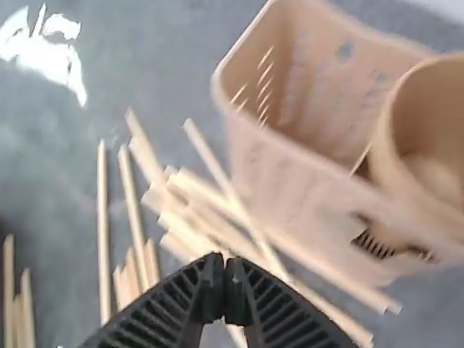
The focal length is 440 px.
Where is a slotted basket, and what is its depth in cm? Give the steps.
Position in the image: (281, 172)
Endpoints: (265, 4), (423, 269)
Apparent span = √((423 − 265)² + (269 − 4)²) = 309 px
True span ≈ 15.8 cm
Depth = focal length × true span / apparent span = 440 × 15.8 / 309 = 22.5 cm
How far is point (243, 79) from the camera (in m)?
0.22
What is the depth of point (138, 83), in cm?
37.0
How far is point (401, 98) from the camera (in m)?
0.19
